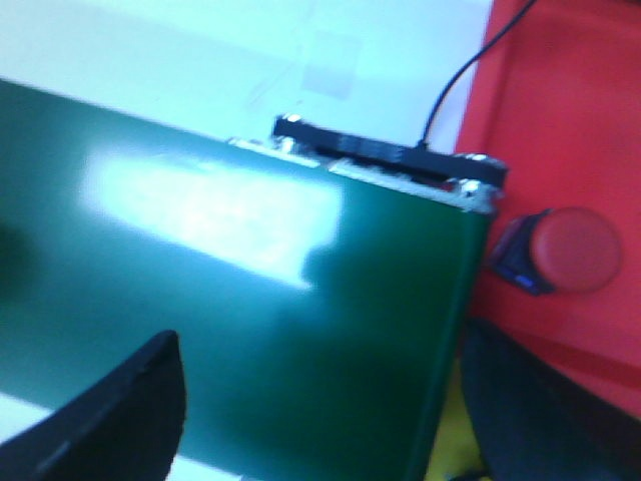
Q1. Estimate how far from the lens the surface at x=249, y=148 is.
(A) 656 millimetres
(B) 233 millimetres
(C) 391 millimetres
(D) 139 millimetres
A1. (B)

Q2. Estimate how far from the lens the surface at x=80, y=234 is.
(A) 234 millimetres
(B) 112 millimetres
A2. (A)

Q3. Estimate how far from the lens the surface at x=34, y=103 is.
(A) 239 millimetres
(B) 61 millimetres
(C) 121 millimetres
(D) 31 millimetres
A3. (A)

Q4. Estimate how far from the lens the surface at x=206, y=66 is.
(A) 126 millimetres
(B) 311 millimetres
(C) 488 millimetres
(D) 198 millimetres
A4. (B)

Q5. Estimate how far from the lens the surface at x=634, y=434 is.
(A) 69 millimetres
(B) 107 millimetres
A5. (A)

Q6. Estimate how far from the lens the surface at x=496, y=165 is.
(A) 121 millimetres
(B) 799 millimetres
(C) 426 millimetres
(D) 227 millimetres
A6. (D)

